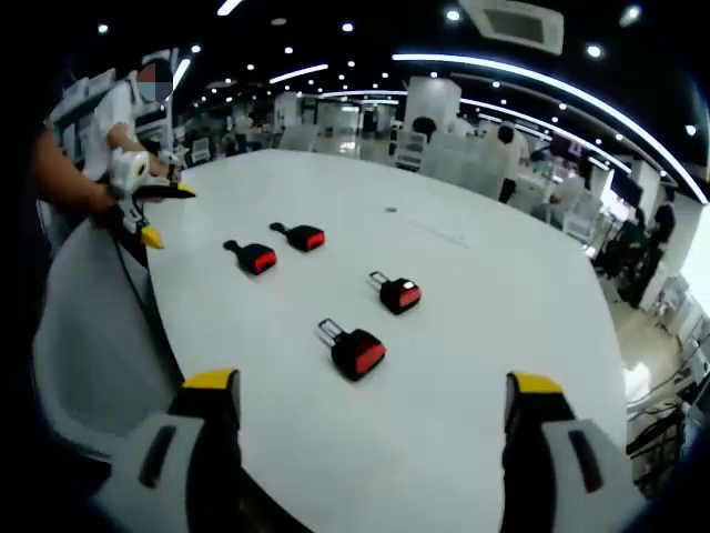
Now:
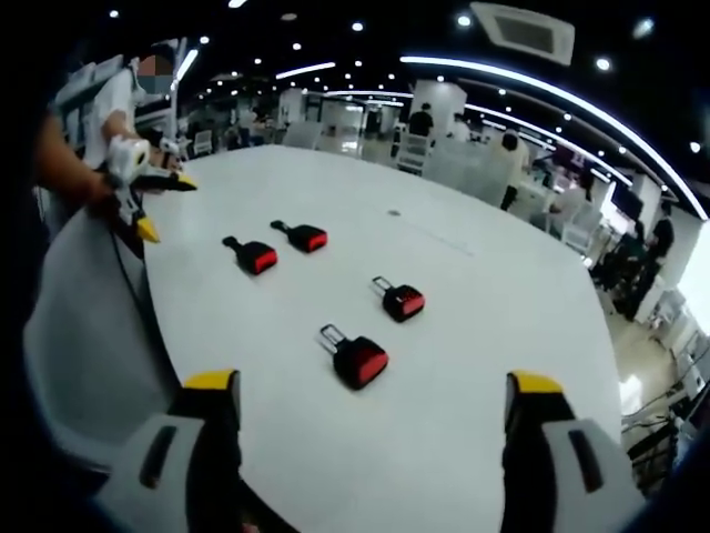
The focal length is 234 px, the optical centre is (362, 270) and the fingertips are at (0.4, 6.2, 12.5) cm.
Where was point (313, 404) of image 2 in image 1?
[313, 396]
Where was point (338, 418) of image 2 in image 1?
[338, 408]
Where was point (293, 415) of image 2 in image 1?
[294, 408]
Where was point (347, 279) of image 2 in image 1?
[344, 275]
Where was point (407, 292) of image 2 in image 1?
[404, 285]
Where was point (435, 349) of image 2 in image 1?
[432, 339]
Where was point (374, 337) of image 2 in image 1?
[371, 329]
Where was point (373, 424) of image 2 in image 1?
[372, 414]
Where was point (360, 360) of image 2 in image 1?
[357, 352]
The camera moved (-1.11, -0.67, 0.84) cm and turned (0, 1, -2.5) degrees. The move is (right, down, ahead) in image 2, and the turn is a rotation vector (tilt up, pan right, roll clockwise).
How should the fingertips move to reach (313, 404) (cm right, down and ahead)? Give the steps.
Match in image 1: (313, 396)
Lens distortion: significant, but it mostly cancels in the depth
With the camera's turn undone = (313, 396) rotated by (0, -1, 2.5) degrees = (303, 394)
Shift in x = 303 − 313 = -10 px
Pixels from centre = 303 − 362 = -59 px
Depth = (focal length × move right − pixels from centre × move ahead) / shift = (234 × (-1.11) − (-59) × 0.84) / (-10) = (-259.74 − (-49.56)) / (-10) = -210.18 / (-10) = 21.0 cm
Right of the camera ≈ -5.0 cm
Down from the camera ≈ 13.9 cm
From the fingertips = (right, down, depth) − fingertips = (-5.0, 13.9, 21.0) − (0.4, 6.2, 12.5) = (-5.4, 7.7, 8.5) cm
Between the fingers? no
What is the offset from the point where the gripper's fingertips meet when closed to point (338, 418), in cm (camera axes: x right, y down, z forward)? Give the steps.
Match in image 1: (338, 408)
Lens distortion: too large to triangulate
Depth by eye ≈ 19.8 cm
Right of the camera ≈ -2.3 cm
Down from the camera ≈ 14.6 cm
From the fingertips = (right, down, depth) − fingertips = (-2.3, 14.6, 19.8) − (0.4, 6.2, 12.5) = (-2.7, 8.4, 7.3) cm
Between the fingers? no
